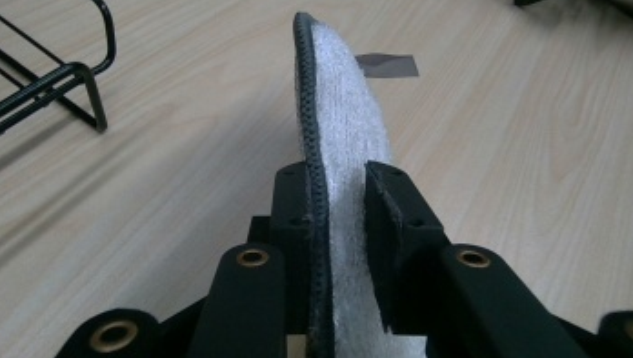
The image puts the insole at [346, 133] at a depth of 4.5 inches.
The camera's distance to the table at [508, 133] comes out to 9.6 inches.
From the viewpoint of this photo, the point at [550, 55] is 11.8 inches away.
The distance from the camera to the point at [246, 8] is 9.8 inches.
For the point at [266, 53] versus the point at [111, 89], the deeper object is the point at [266, 53].
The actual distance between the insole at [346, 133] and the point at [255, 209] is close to 3.1 inches.
